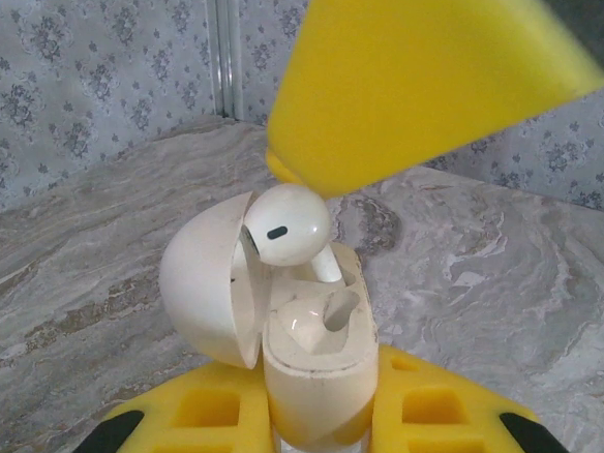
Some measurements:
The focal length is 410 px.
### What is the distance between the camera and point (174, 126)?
Around 71.9 centimetres.

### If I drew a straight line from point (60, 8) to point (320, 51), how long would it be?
Just about 58.3 centimetres.

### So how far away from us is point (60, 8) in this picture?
It's roughly 49.0 centimetres from the lens.

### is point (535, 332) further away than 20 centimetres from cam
Yes.

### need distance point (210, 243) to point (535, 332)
37.1 centimetres or so.

